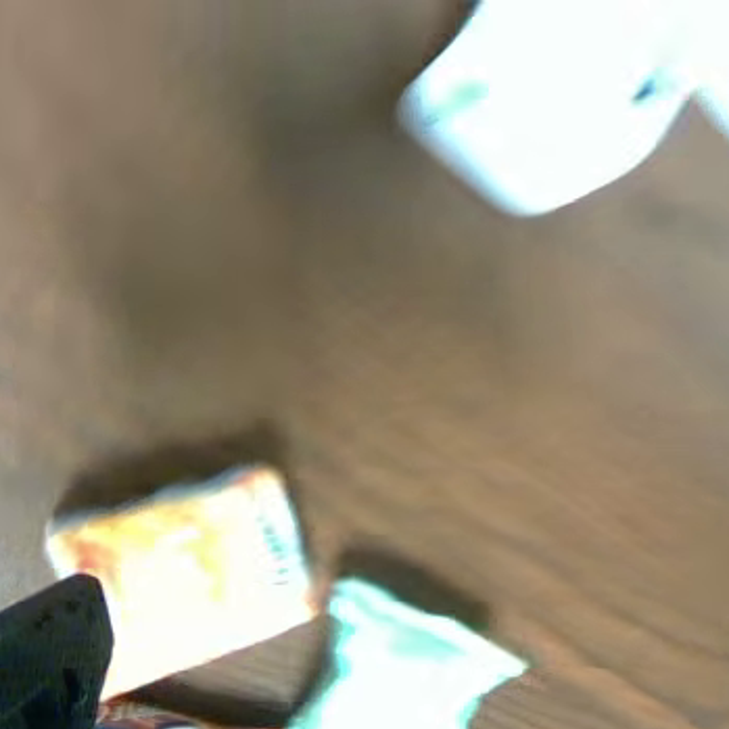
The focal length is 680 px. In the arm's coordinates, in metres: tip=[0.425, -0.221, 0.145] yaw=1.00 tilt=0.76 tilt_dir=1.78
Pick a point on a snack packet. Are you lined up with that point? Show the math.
Snack packet: pixel (193, 554)
Spot straight below the gripper: (171, 499)
Error right in the image: about 0.007 m
Error up in the image: about -0.018 m
Image right, in the arm's axes = (cos(yaw), sin(yaw)) = (cos(1.00), sin(1.00)) = (0.540, 0.841)
Image up, in the arm's axes = (-sin(yaw), cos(yaw)) = (-0.841, 0.540)
Move = error right * image right + error up * image up = 0.007 * (0.540, 0.841) + (-0.018) * (-0.841, 0.540) = (0.019, -0.004) m
New position = tip + move = (0.425, -0.221) + (0.019, -0.004) = (0.444, -0.225) m
Distance to move = sqrt(0.019^2 + (-0.004)^2) = 0.019 m
Lined up (within 0.02 m)? 0.019 < 0.02, so yes
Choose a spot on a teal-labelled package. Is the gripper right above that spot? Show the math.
Teal-labelled package: pixel (414, 671)
Spot straight below the gripper: (171, 499)
Error right in the image: about 0.087 m
Error up in the image: about -0.069 m
Image right, in the arm's axes = (cos(yaw), sin(yaw)) = (cos(1.00), sin(1.00)) = (0.540, 0.841)
Image up, in the arm's axes = (-sin(yaw), cos(yaw)) = (-0.841, 0.540)
Move = error right * image right + error up * image up = 0.087 * (0.540, 0.841) + (-0.069) * (-0.841, 0.540) = (0.105, 0.036) m
New position = tip + move = (0.425, -0.221) + (0.105, 0.036) = (0.530, -0.185) m
Distance to move = sqrt(0.105^2 + 0.036^2) = 0.111 m
Lined up (within 0.02 m)? 0.111 >= 0.02, so no
